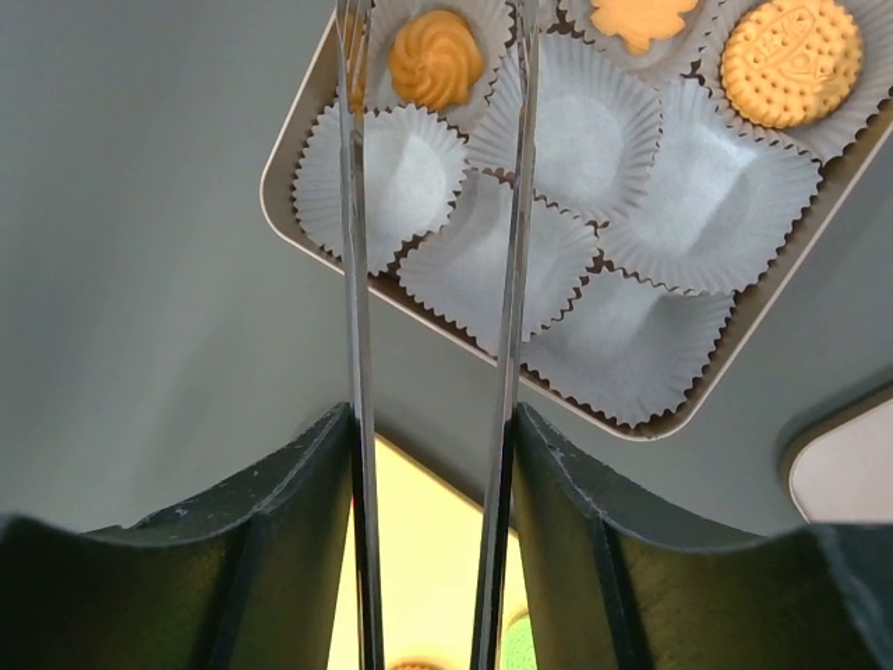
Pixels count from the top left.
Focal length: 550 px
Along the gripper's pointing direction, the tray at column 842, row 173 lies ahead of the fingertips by 89 mm.
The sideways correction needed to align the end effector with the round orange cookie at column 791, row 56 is 132 mm right.
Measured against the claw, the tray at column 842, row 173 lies right.
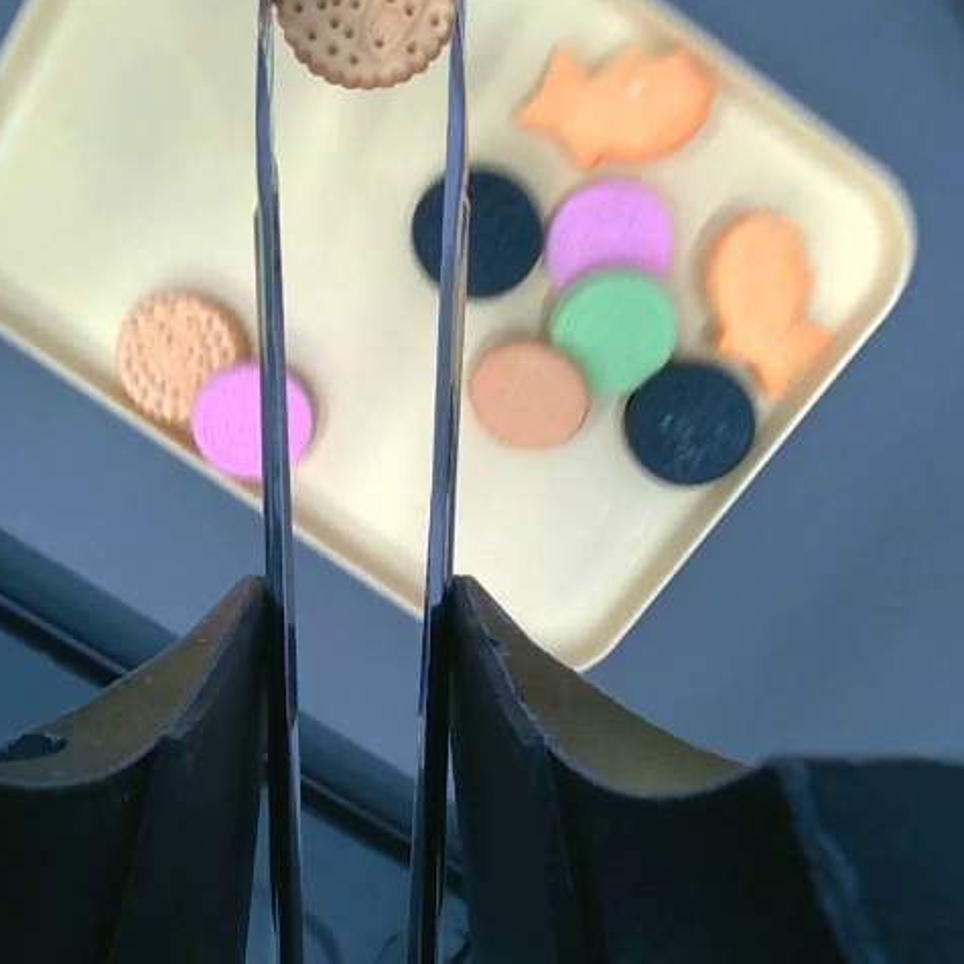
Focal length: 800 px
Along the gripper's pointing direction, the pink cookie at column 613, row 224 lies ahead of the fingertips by 167 mm.
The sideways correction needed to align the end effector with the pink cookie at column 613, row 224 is 86 mm right.
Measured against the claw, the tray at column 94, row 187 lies left.
